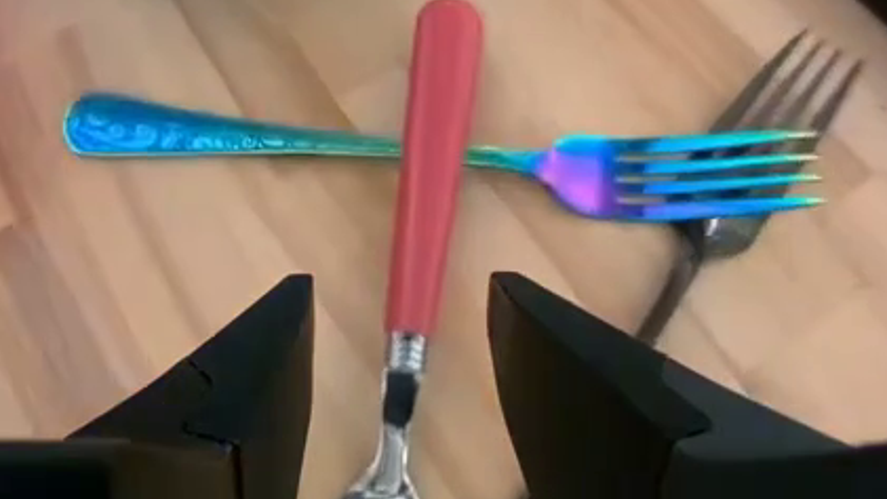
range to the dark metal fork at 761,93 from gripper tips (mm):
150
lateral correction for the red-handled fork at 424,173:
right
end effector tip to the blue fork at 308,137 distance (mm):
94
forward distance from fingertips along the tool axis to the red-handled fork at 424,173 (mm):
77
